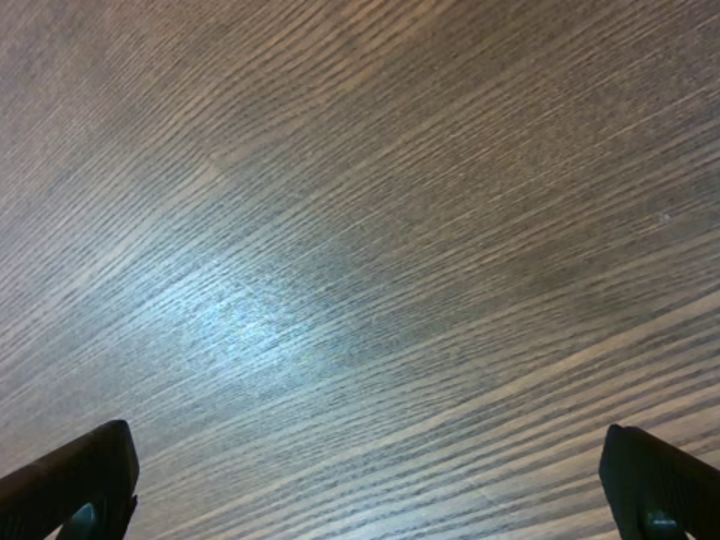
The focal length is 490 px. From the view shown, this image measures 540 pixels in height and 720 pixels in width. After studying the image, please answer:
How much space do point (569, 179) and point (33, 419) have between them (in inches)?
11.34

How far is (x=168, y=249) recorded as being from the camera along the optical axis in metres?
0.217

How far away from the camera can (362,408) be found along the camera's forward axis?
0.190 m

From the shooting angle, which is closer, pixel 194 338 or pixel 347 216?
pixel 347 216

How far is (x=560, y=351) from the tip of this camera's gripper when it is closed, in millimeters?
91

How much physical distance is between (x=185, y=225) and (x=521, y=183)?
0.456ft

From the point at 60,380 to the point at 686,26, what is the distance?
0.302 m

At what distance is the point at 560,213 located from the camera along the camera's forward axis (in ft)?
0.506

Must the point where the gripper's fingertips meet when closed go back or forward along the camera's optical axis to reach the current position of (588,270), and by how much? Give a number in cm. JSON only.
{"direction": "forward", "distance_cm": 5.8}

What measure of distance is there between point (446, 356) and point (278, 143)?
0.103m

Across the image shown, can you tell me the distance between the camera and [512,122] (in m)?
0.156

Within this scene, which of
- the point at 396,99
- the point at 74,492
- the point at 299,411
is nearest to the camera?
the point at 74,492

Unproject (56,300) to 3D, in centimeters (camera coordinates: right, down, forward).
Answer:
(-15.2, 1.5, 24.8)

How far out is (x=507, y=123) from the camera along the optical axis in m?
0.157

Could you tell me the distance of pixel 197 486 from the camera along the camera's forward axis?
227mm

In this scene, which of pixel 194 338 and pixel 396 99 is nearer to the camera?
pixel 396 99

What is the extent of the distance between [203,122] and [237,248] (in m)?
0.054

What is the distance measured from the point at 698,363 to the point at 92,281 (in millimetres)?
251

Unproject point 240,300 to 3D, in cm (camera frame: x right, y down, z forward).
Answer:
(-4.9, 1.3, 20.5)

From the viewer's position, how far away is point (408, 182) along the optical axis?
0.172 metres

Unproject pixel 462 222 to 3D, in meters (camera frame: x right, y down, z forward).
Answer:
(0.036, -0.016, 0.166)

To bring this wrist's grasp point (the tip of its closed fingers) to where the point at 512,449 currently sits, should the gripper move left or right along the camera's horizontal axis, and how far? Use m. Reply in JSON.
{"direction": "right", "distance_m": 0.050}

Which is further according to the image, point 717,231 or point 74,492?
point 717,231

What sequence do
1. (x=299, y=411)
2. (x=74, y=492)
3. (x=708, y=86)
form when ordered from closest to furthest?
(x=74, y=492)
(x=708, y=86)
(x=299, y=411)

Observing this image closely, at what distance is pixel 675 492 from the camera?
72mm

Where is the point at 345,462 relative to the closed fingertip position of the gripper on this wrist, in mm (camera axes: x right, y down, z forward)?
(-9, 43, 101)

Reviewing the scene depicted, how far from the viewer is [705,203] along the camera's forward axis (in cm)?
13.8
